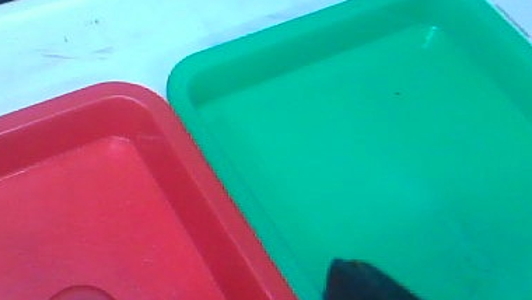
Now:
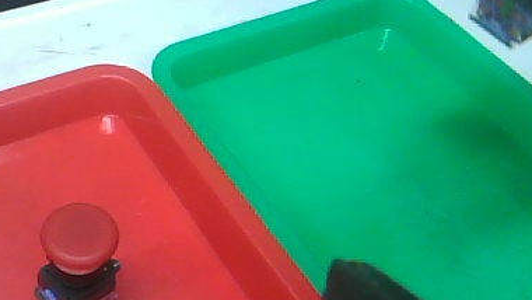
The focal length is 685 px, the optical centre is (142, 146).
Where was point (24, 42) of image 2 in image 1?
[25, 43]
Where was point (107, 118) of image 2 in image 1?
[115, 141]
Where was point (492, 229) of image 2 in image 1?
out of view
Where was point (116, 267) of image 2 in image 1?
out of view
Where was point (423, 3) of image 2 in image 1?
out of view
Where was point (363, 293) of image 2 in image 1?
on the gripper
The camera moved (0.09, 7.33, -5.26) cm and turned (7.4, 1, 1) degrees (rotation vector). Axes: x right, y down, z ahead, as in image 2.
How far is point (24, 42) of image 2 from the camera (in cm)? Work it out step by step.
Match in image 1: (25, 43)
Lens distortion: small
Without the rotation = (25, 43) rotated by (-7.4, -1, -1) degrees = (13, 134)
Shift in y = 134 − 42 = 92 px
Pixels from centre = 134 − 146 = -12 px
Depth = (focal length × move down − pixels from centre × move ahead) / shift = (685 × 7.33 − (-12) × (-5.26)) / 92 = (5021.05 − 63.12) / 92 = 4957.93 / 92 = 53.9 cm
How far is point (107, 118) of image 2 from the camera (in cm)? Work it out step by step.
Match in image 1: (115, 141)
Lens distortion: small
Without the rotation = (115, 141) rotated by (-7.4, -1, -1) degrees = (103, 231)
Shift in y = 231 − 118 = 113 px
Pixels from centre = 231 − 146 = 85 px
Depth = (focal length × move down − pixels from centre × move ahead) / shift = (685 × 7.33 − 85 × (-5.26)) / 113 = (5021.05 − (-447.1)) / 113 = 5468.15 / 113 = 48.4 cm
